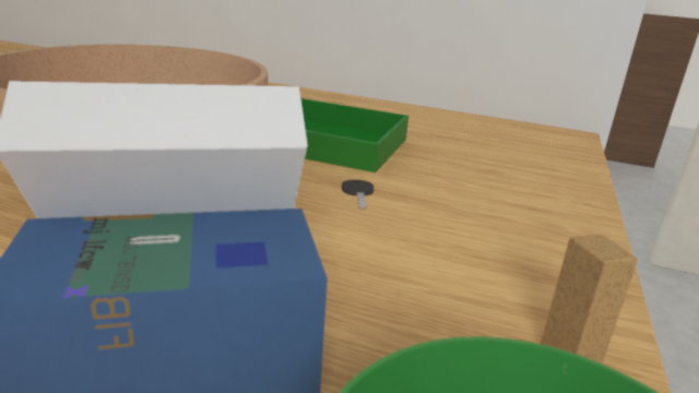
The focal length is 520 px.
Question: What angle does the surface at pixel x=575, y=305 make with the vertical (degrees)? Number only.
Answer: 0

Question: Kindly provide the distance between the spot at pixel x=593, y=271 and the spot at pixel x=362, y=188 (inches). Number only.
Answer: 8

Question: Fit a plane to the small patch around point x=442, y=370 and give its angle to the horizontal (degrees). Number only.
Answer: 89

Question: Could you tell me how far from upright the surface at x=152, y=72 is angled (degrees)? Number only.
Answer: 7

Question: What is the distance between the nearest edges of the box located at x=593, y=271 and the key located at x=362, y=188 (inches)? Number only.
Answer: 6

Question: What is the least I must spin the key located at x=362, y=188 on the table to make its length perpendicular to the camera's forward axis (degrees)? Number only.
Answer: 85

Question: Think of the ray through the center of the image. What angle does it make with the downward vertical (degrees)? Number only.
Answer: 66

